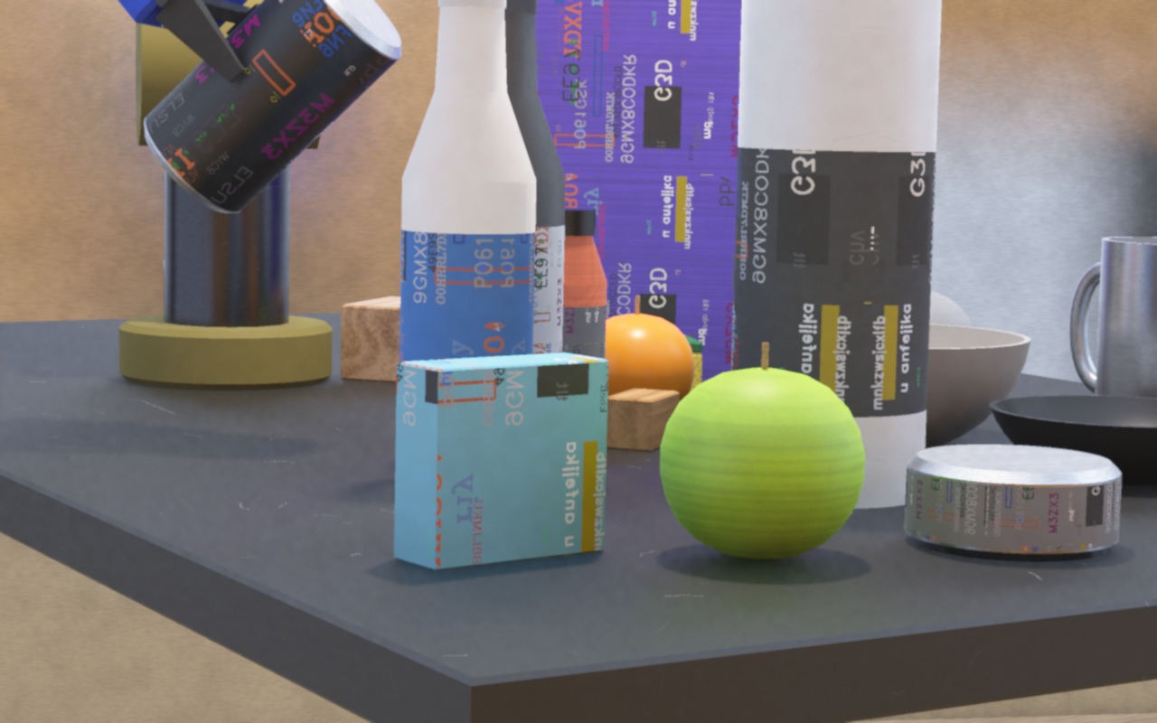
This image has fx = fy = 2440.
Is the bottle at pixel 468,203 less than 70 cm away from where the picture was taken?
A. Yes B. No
B. No
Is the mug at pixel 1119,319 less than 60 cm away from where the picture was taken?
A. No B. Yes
A. No
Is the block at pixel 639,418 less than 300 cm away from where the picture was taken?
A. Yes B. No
A. Yes
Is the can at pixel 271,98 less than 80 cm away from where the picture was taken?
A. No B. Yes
A. No
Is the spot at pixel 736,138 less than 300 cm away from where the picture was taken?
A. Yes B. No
A. Yes
